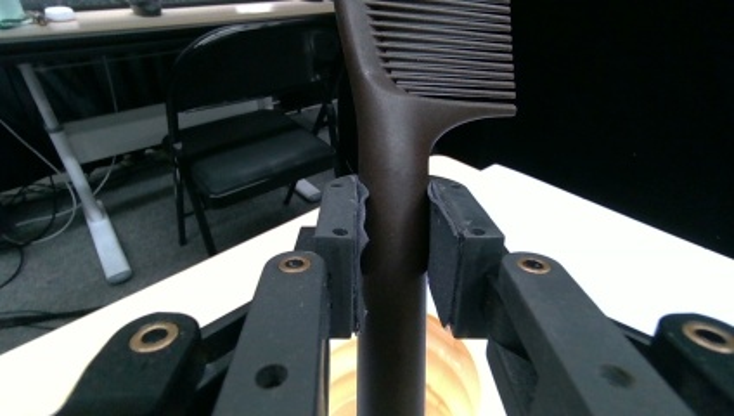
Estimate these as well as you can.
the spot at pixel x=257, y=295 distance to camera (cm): 6.5
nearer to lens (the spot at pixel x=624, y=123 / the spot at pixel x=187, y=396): spot at pixel x=187, y=396
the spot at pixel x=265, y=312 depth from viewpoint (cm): 6.1
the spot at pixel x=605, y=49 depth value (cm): 78.0
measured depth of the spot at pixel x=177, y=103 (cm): 75.7
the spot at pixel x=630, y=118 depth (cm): 77.7
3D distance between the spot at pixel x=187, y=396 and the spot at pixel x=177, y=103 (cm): 82.2
